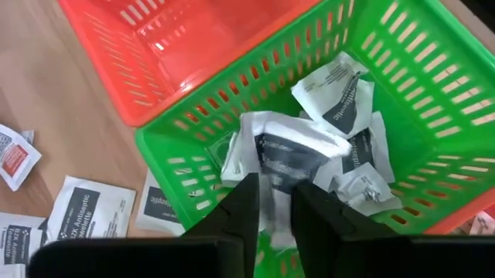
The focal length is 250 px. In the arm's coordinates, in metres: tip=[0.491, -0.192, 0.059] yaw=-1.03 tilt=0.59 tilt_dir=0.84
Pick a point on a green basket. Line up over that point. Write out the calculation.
Green basket: pixel (193, 167)
Spot straight below the gripper: (284, 184)
Offset right in the picture ≈ -0.050 m
Offset up in the picture ≈ 0.009 m
Picture right, in the arm's axes = (cos(yaw), sin(yaw)) = (cos(-1.03), sin(-1.03)) = (0.515, -0.857)
Picture up, in the arm's axes = (-sin(yaw), cos(yaw)) = (0.857, 0.515)
Move = offset right · picture right + offset up · picture up = -0.050 · (0.515, -0.857) + 0.009 · (0.857, 0.515) = (-0.018, 0.047) m
New position = tip + move = (0.491, -0.192) + (-0.018, 0.047) = (0.473, -0.145) m
Length of the move = √((-0.018)² + 0.047²) = 0.050 m
Lined up to begin with (within 0.02 m)? 0.050 ≥ 0.02, so no
